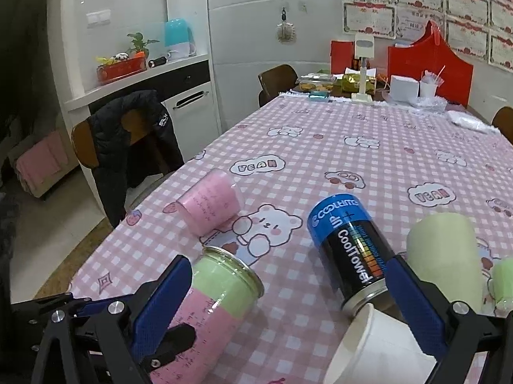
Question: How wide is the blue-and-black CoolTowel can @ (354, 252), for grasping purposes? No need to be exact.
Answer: My estimate is 2 inches.

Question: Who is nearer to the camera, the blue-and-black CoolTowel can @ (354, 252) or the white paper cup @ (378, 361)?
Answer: That would be the white paper cup.

